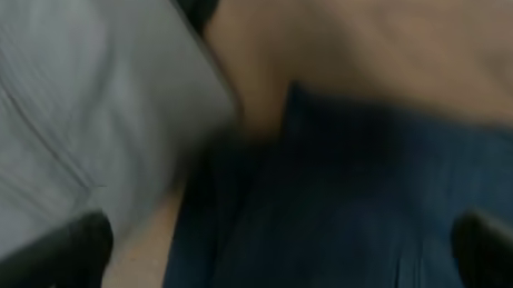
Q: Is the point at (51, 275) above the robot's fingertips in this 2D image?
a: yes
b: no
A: b
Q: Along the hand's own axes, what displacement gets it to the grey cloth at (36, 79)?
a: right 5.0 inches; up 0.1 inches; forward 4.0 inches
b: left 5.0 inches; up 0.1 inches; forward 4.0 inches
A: b
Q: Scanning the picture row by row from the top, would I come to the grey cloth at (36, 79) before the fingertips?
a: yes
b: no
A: a
